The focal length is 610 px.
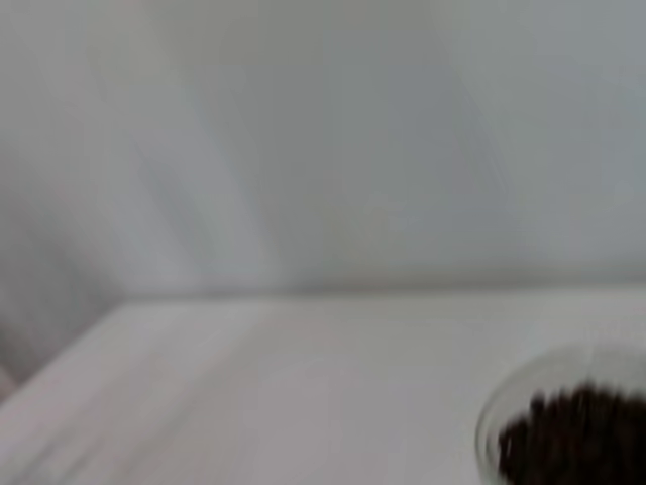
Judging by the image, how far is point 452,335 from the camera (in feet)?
1.711

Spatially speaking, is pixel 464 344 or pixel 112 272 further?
pixel 112 272

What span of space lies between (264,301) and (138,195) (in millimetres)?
186

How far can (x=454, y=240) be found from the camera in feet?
1.716

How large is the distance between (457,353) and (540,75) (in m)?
0.226

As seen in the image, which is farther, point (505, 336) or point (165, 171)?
point (165, 171)

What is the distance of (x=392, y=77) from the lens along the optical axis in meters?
0.440

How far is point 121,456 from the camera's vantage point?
1.865 ft

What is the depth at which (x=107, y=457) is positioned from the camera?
0.578 m

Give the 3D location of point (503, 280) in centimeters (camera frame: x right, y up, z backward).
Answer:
(15.1, -3.2, -53.5)

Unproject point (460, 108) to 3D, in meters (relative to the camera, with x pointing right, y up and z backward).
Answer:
(0.092, 0.095, -0.431)

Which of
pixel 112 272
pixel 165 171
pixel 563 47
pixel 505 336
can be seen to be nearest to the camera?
pixel 563 47

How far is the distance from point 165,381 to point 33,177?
32.3cm

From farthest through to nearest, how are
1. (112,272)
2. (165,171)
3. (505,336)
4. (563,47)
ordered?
(112,272)
(165,171)
(505,336)
(563,47)

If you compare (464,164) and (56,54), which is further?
(56,54)

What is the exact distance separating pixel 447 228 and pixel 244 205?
213mm

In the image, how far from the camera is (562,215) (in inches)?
18.09

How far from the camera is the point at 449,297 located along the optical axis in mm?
569

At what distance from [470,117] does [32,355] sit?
941 millimetres

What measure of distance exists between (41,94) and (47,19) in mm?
103

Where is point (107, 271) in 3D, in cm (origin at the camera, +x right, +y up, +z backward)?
(-30.4, -3.7, -84.0)

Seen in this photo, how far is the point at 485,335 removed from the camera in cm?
50.4

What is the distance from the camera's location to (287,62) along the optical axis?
474 mm
